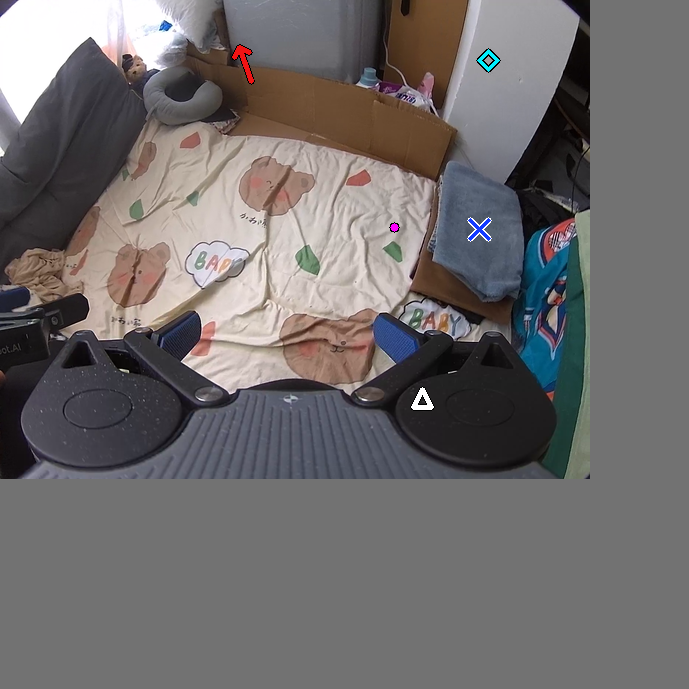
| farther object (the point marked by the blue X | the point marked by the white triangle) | the point marked by the blue X |
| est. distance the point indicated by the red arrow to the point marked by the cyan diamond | 78.5 cm |
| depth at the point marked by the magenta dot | 67.0 cm |
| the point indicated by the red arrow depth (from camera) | 75.3 cm |
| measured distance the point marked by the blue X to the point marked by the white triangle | 59.2 cm |
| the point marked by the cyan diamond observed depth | 38.2 cm |
